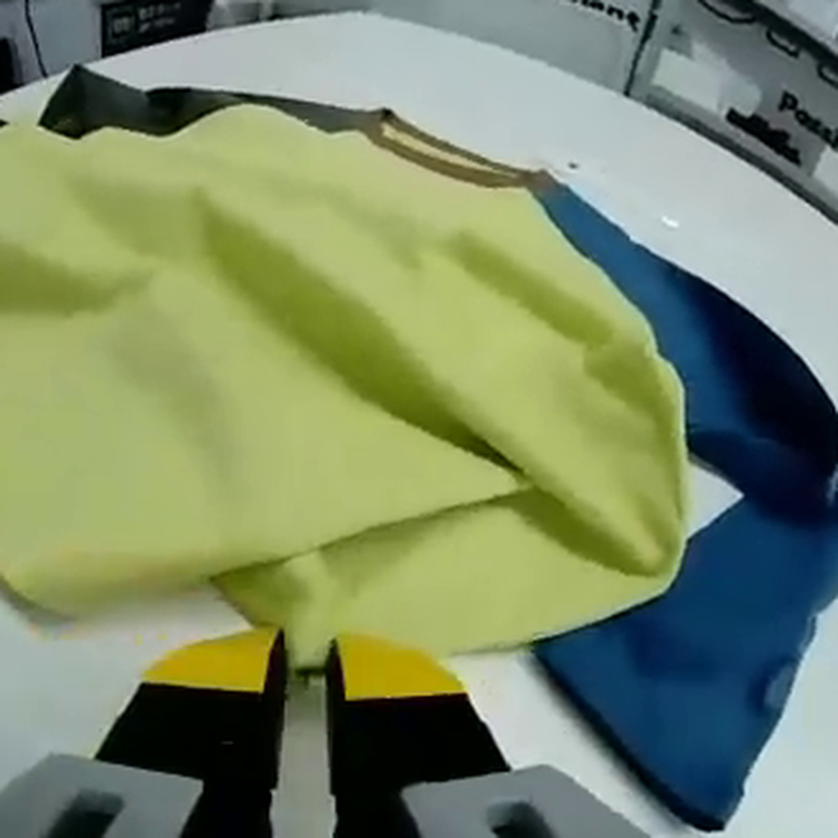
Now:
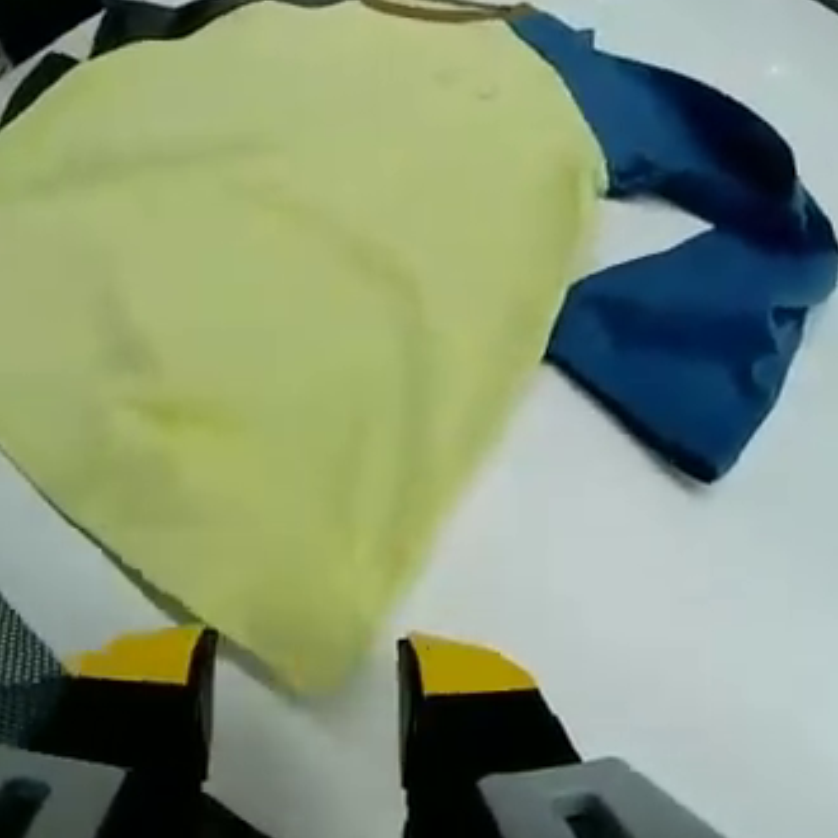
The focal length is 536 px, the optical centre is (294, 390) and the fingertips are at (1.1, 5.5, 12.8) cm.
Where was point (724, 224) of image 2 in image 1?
[755, 497]
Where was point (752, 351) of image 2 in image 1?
[771, 666]
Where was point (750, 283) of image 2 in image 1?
[776, 579]
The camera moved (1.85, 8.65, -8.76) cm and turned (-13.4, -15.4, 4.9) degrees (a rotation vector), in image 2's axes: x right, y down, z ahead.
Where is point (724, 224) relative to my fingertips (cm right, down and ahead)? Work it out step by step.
Same point in image 1: (755, 497)
Lens distortion: too large to triangulate
Depth ≈ 17.7 cm
Right of the camera ≈ 19.6 cm
Down from the camera ≈ -7.6 cm
From the fingertips = (right, down, depth) - fingertips = (19.6, -7.6, 17.7) - (1.1, 5.5, 12.8) = (18.5, -13.1, 4.9) cm
Between the fingers? no
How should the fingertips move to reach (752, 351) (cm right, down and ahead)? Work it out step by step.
Same point in image 1: (771, 666)
Lens distortion: too large to triangulate
Depth ≈ 14.3 cm
Right of the camera ≈ 16.8 cm
Down from the camera ≈ -1.4 cm
From the fingertips = (right, down, depth) - fingertips = (16.8, -1.4, 14.3) - (1.1, 5.5, 12.8) = (15.7, -6.9, 1.5) cm
Between the fingers? no
